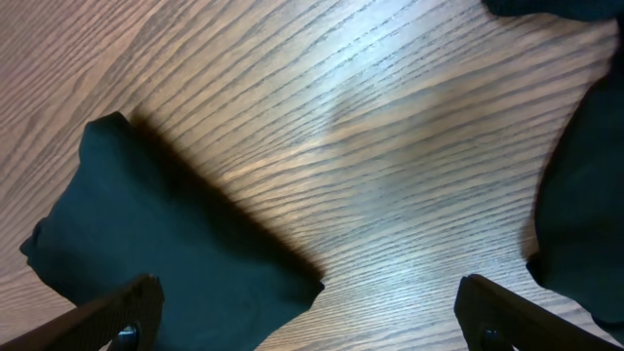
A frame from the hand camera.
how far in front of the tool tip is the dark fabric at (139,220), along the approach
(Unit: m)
0.118 metres
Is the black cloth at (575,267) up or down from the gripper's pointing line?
Down
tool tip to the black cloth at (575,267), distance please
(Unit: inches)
6.8 inches
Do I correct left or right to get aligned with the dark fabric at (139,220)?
Left
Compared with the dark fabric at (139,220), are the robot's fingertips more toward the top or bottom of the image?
Bottom
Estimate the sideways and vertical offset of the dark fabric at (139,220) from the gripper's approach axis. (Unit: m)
Left: 0.121 metres, down: 0.052 metres
